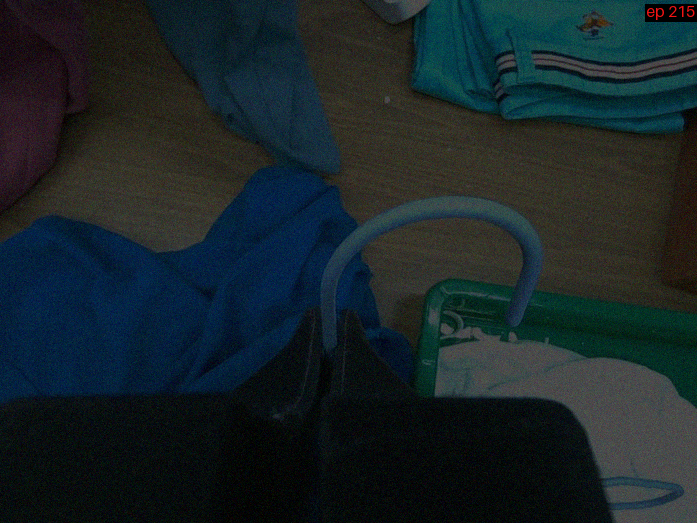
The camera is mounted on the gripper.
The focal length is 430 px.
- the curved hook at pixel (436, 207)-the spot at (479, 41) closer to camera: the curved hook at pixel (436, 207)
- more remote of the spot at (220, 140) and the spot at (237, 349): the spot at (220, 140)
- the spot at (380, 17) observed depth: 35.9 cm
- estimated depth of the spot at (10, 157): 29.2 cm
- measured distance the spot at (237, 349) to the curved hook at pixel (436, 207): 19.9 cm
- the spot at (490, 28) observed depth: 33.0 cm
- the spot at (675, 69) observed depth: 30.9 cm
